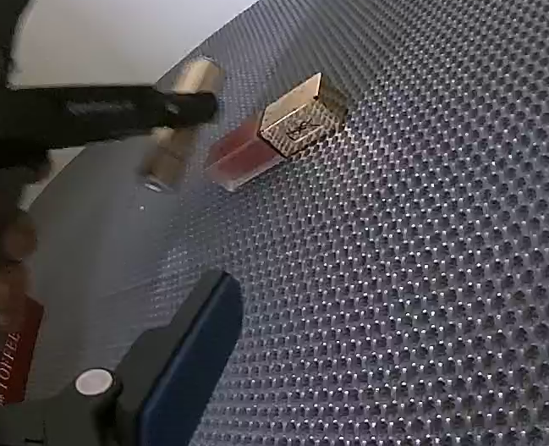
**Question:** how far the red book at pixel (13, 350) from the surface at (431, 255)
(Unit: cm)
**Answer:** The distance of the red book at pixel (13, 350) from the surface at (431, 255) is about 42.5 cm.

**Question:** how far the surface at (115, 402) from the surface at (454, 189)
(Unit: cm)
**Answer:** The distance of the surface at (115, 402) from the surface at (454, 189) is about 13.3 cm.

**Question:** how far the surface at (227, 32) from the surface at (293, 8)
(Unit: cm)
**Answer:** The distance of the surface at (227, 32) from the surface at (293, 8) is about 11.4 cm.

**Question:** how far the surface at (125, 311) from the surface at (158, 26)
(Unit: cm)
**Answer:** The distance of the surface at (125, 311) from the surface at (158, 26) is about 35.0 cm.

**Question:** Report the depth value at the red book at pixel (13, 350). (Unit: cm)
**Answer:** The camera's distance to the red book at pixel (13, 350) comes out to 44.1 cm.

